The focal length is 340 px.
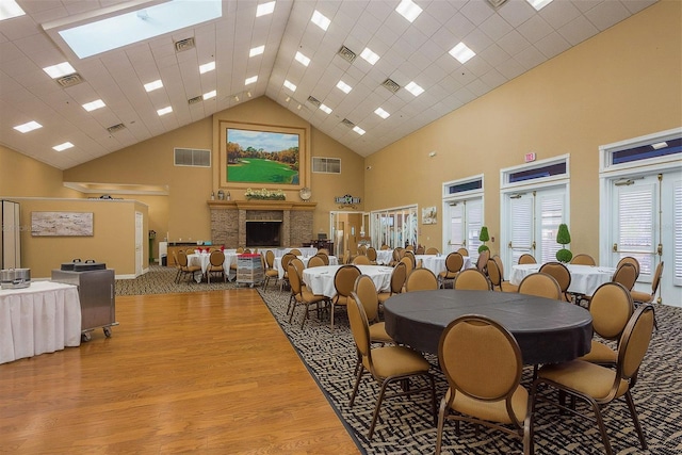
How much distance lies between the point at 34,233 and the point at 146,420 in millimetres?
10120

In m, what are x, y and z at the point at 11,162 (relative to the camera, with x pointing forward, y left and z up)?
(9.45, 9.19, 1.81)

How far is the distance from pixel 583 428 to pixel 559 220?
624cm

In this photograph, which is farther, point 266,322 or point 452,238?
point 452,238

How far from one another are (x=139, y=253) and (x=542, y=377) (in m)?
12.1

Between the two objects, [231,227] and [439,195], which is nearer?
[439,195]

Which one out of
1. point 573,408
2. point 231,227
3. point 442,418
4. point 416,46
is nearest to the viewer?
point 442,418

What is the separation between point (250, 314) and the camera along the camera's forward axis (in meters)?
5.67

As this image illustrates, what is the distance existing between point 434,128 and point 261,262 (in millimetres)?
7164

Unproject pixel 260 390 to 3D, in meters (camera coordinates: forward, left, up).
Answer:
(2.96, 0.70, -1.42)

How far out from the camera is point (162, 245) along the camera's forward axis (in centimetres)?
1462

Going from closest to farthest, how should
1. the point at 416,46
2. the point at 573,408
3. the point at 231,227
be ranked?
1. the point at 573,408
2. the point at 416,46
3. the point at 231,227

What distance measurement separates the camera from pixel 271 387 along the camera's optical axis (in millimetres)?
3018

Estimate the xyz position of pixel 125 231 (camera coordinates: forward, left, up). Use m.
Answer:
(10.47, 6.66, -0.13)

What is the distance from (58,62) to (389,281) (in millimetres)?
7502

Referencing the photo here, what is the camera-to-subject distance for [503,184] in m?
8.70

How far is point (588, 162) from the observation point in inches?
262

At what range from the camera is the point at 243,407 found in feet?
8.75

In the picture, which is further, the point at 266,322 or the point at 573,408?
the point at 266,322

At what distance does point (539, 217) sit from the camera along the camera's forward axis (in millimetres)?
7914

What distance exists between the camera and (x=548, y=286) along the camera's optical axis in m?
3.31

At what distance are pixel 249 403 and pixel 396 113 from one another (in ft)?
35.6

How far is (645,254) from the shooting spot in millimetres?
5953
